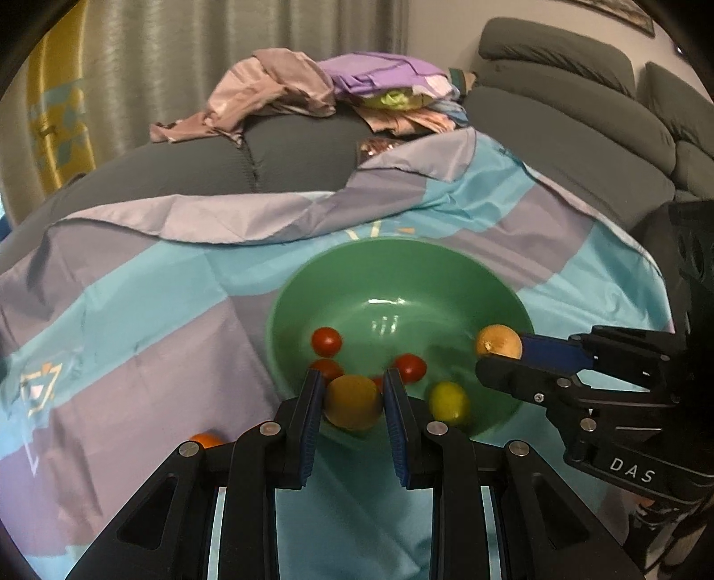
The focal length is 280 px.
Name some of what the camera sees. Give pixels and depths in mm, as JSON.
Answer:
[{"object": "dull orange fruit", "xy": [353, 400], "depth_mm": 110}]

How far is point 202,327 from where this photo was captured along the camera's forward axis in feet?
0.814

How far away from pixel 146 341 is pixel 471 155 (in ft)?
2.151

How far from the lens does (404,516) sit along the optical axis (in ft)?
0.499

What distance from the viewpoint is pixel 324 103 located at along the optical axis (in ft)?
1.375

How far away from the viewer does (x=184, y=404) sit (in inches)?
8.09

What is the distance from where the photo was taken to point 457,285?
26.4 centimetres

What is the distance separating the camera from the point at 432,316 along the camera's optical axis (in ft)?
0.941

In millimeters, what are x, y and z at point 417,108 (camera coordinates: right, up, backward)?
(142, 453, -502)

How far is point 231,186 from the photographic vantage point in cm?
43.2

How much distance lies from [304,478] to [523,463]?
63 mm

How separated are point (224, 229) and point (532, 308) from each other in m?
0.464

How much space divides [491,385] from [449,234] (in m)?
0.360

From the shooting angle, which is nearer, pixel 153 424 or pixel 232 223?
pixel 153 424

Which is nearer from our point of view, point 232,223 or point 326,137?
point 232,223

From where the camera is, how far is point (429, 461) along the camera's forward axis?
67mm

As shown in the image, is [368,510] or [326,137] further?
[326,137]

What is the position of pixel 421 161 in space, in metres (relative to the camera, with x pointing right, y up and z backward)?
(0.134, 0.290, -0.488)
